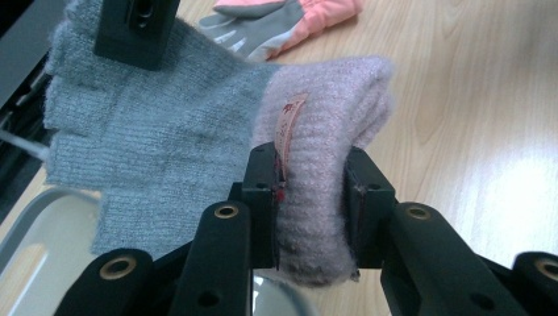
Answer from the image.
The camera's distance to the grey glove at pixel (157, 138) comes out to 0.118 m.
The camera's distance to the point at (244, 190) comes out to 0.076 m.
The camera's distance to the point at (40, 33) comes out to 1.239 m.
